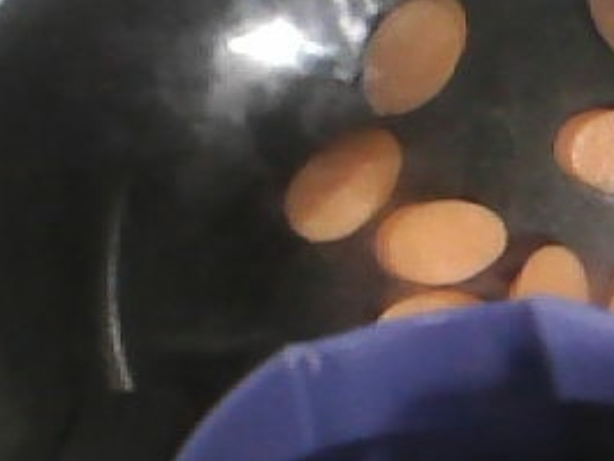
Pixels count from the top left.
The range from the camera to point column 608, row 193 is 14.7cm.
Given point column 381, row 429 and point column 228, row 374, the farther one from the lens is point column 228, row 374.
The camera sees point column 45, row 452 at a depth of 10.0cm.
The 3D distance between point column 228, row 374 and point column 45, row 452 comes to 6.0cm.
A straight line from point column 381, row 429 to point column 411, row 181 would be 6.9cm long.
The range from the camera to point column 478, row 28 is 13.4cm.
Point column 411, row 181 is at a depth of 15.1cm.
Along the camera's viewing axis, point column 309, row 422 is 8.7cm out.
